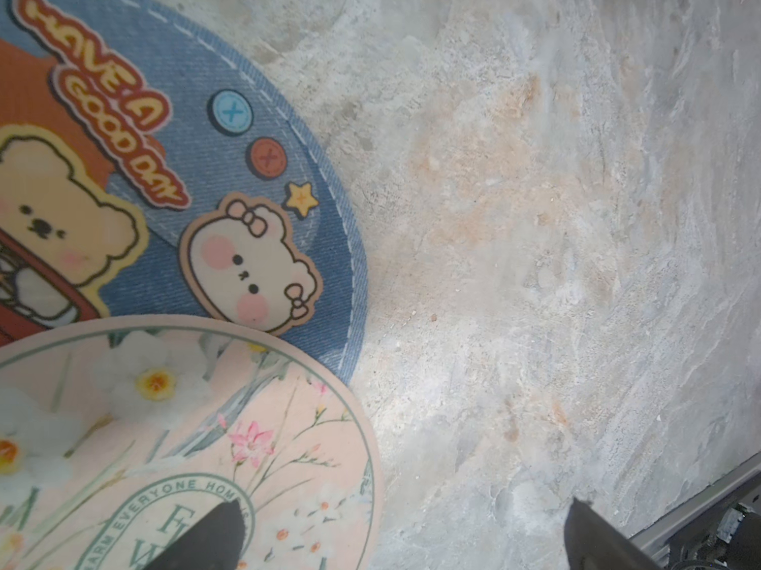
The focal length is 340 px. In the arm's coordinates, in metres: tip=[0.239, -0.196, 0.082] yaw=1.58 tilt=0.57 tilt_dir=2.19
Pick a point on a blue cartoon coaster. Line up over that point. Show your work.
Blue cartoon coaster: at (135, 185)
Spot straight below the gripper: (338, 408)
Offset right in the image ~ -0.065 m
Offset up in the image ~ 0.087 m
Image right, in the arm's axes = (cos(yaw), sin(yaw)) = (cos(1.58), sin(1.58)) = (-0.009, 1.000)
Image up, in the arm's axes = (-sin(yaw), cos(yaw)) = (-1.000, -0.009)
Move = offset right * image right + offset up * image up = -0.065 * (-0.009, 1.000) + 0.087 * (-1.000, -0.009) = (-0.086, -0.066) m
Goal = tip + move = (0.239, -0.196) + (-0.086, -0.066) = (0.153, -0.262) m
Length of the move = sqrt((-0.086)**2 + (-0.066)**2) = 0.108 m
Already lined up (within 0.02 m)? 0.108 >= 0.02, so no
